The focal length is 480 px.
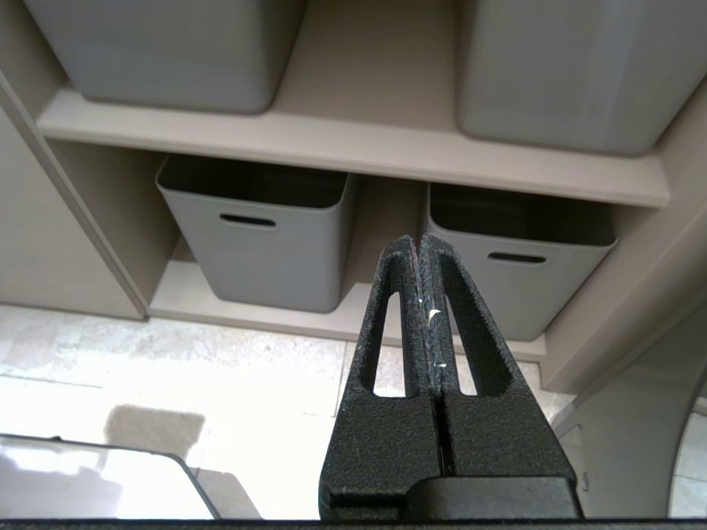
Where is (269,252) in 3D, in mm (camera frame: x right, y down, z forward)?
(-126, -18, 731)

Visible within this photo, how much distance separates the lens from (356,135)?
0.559 metres

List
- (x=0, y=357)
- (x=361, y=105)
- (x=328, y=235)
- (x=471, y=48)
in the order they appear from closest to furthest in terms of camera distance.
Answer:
1. (x=471, y=48)
2. (x=361, y=105)
3. (x=328, y=235)
4. (x=0, y=357)

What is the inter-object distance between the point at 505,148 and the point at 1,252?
2.497 ft

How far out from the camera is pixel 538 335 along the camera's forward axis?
82.5 centimetres

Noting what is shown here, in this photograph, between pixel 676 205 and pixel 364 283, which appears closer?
pixel 676 205

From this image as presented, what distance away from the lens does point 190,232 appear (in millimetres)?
719

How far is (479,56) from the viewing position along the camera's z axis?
46.7cm

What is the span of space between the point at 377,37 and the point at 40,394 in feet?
2.616

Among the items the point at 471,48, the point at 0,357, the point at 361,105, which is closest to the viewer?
the point at 471,48

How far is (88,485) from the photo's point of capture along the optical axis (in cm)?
51.2

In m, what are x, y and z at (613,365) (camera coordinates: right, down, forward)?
(0.392, 0.152, 0.695)

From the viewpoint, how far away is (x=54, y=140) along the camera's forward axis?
0.582m

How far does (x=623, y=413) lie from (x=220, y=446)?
599mm

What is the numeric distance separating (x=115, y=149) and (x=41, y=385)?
1.435ft

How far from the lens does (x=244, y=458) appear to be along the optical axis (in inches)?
30.33

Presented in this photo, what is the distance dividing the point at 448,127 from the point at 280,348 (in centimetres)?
51.6

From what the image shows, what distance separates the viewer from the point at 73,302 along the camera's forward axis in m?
0.868

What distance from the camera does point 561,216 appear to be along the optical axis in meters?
0.778

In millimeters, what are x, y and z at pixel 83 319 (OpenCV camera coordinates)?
(-501, 102, 907)

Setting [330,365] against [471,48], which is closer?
[471,48]

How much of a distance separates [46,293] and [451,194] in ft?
2.464

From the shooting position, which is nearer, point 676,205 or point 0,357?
point 676,205
